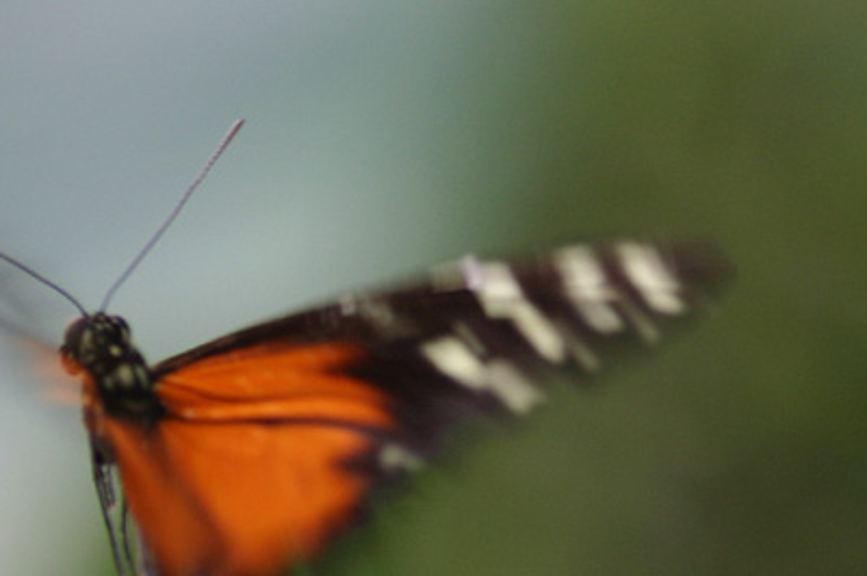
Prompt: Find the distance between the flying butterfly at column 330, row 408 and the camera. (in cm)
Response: 18.4 centimeters

